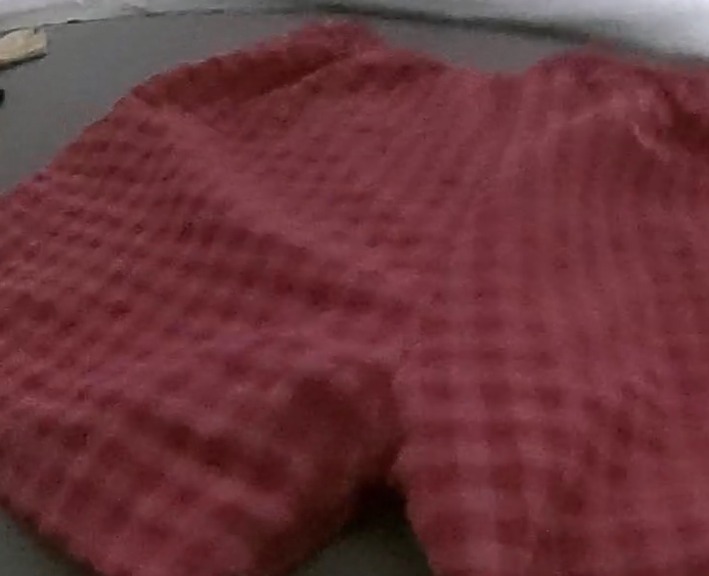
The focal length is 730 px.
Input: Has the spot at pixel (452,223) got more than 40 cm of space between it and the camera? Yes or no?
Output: No
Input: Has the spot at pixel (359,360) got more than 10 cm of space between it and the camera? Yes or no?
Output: Yes
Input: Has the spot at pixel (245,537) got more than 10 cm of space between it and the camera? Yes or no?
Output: Yes
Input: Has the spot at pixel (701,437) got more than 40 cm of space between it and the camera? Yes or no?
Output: No
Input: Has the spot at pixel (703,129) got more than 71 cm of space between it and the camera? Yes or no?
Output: No
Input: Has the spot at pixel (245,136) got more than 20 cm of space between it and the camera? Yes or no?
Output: Yes
